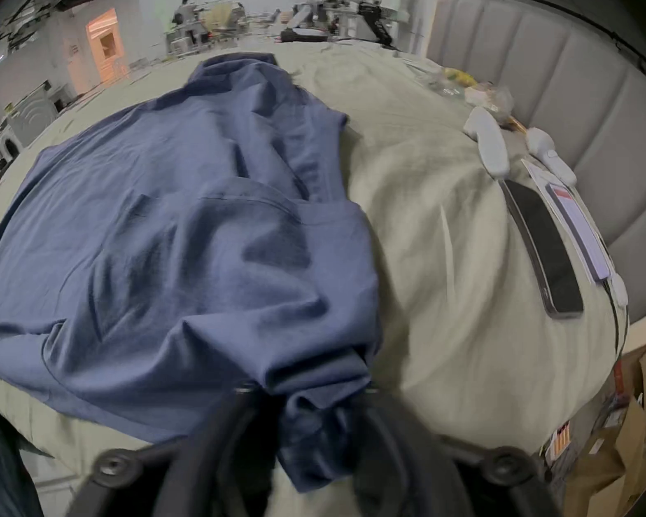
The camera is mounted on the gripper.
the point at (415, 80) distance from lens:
39.3 cm
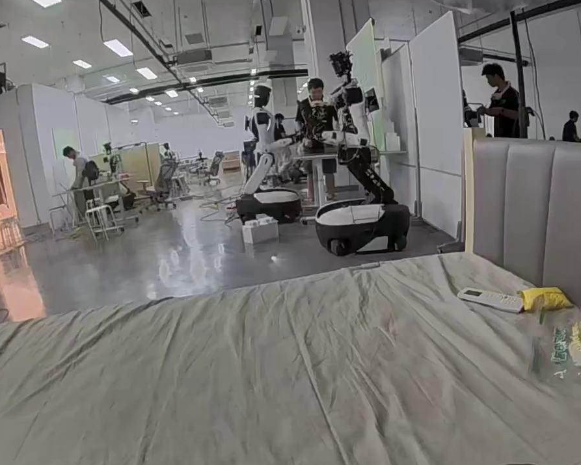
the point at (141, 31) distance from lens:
672.5 cm
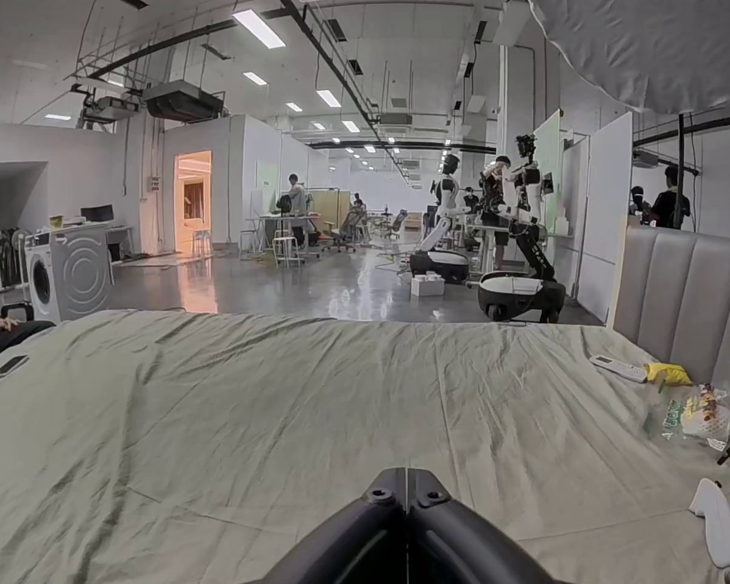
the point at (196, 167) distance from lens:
698.7 cm
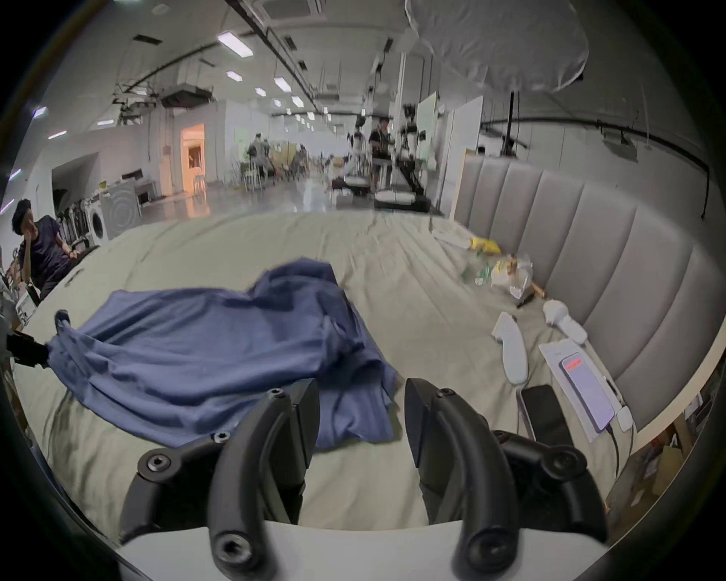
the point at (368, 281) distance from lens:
44.7 cm
